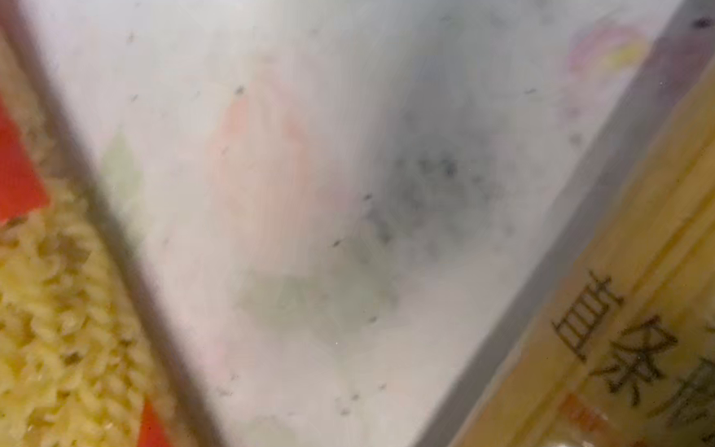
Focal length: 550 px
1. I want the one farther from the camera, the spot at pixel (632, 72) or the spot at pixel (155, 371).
the spot at pixel (155, 371)
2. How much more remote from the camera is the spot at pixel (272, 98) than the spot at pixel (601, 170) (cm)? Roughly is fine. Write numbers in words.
four centimetres
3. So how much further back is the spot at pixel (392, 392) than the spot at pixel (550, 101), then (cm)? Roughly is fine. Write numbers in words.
three centimetres
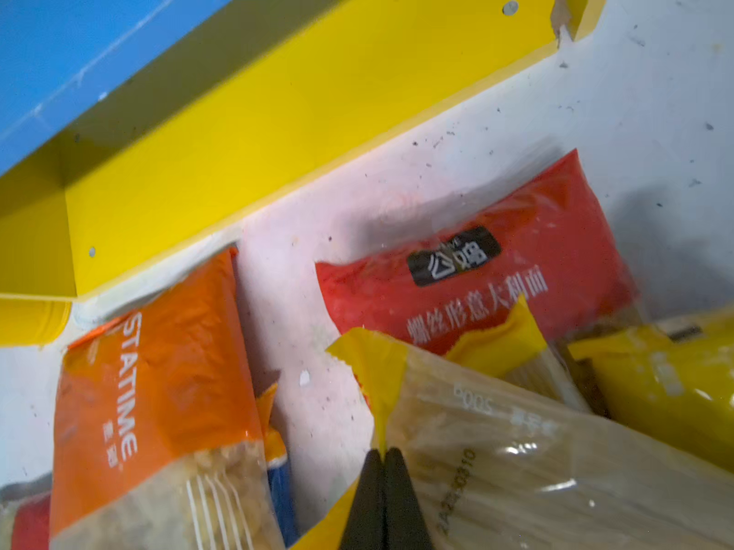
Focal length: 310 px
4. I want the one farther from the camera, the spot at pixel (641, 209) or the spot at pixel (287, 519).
the spot at pixel (287, 519)
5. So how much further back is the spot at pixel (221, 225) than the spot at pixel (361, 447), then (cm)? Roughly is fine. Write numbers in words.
six centimetres
